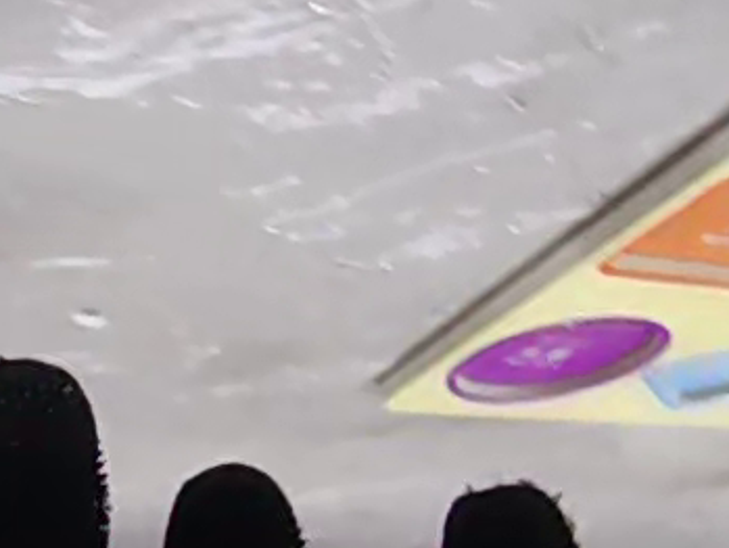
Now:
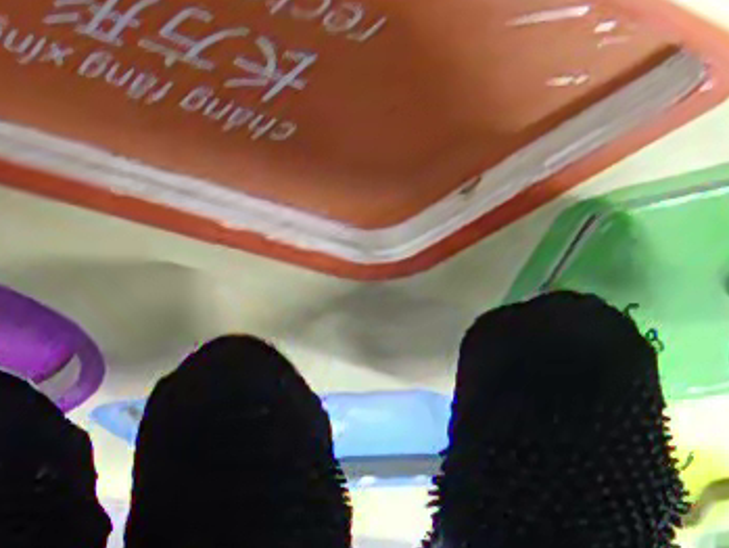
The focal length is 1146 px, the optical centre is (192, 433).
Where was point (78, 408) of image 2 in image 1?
[637, 375]
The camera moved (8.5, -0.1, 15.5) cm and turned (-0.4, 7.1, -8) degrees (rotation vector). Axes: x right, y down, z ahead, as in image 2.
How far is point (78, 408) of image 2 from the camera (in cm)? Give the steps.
Match in image 1: (637, 375)
Lens distortion: small
Without the rotation = (637, 375) rotated by (0.4, -7.1, 8) degrees = (485, 420)
Shift in x = 485 - 78 = 407 px
Pixels from centre = 485 - 192 = 293 px
Depth = (focal length · move right - pixels from centre · move ahead) / shift = (1146 · 8.5 - 293 · 15.5) / 407 = (9741 - 4541.5) / 407 = 5199.5 / 407 = 12.8 cm
